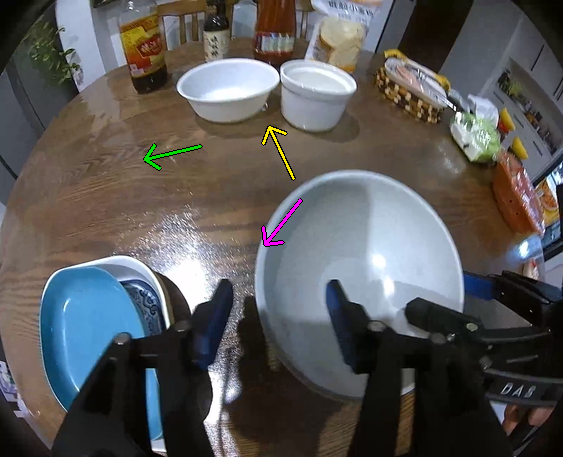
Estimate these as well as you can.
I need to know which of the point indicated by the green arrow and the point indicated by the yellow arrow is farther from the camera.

the point indicated by the yellow arrow

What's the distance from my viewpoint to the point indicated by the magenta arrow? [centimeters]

10.7 cm

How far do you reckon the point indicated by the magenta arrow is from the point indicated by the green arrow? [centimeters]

18.4 cm

